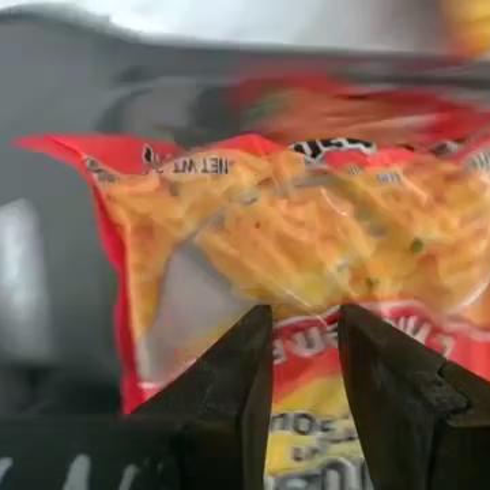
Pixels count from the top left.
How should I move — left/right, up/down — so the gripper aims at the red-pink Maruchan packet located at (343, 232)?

You'd go 0.008 m right and 0.025 m up.

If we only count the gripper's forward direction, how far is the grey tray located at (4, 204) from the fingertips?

Approximately 0.067 m.

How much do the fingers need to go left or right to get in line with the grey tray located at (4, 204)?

Around 0.110 m left.

